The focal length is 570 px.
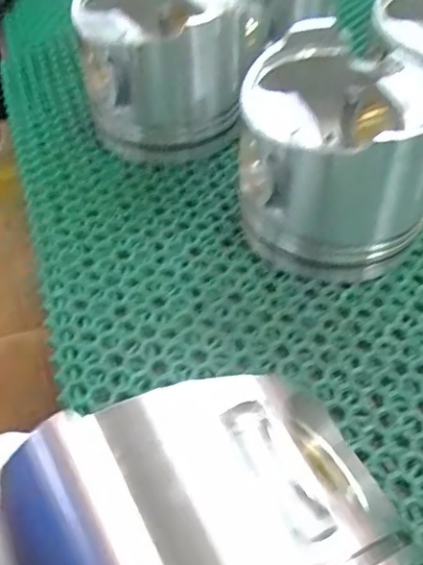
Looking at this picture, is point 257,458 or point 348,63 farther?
point 348,63

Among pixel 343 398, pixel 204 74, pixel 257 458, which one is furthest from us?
pixel 204 74

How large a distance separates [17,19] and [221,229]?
1.092 feet

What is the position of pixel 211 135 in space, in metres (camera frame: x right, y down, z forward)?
(0.000, -0.101, 0.388)

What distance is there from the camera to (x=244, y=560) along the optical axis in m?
0.130

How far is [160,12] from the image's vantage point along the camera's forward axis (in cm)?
40.4

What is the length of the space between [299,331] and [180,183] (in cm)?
13.8

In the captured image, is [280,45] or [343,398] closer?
[343,398]

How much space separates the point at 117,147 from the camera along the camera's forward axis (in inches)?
15.72

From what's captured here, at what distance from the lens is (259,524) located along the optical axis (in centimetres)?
13.7

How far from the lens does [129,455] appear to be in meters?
0.145

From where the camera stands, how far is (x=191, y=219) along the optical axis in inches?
14.20

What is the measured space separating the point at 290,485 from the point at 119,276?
0.208 meters

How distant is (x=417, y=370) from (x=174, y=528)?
0.191 meters

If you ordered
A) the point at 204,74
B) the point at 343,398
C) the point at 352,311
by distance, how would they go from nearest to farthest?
the point at 343,398 < the point at 352,311 < the point at 204,74

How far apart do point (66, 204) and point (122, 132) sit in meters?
0.066

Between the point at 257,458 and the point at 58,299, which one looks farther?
the point at 58,299

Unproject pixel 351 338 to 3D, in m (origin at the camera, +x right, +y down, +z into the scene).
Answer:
(0.074, 0.030, 0.302)

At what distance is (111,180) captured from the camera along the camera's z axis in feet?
1.255

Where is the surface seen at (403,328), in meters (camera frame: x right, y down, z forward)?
(0.103, 0.024, 0.305)

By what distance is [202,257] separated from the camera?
1.113 ft

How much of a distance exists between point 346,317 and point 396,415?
0.060 meters

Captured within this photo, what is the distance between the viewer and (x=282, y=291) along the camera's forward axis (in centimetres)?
32.2
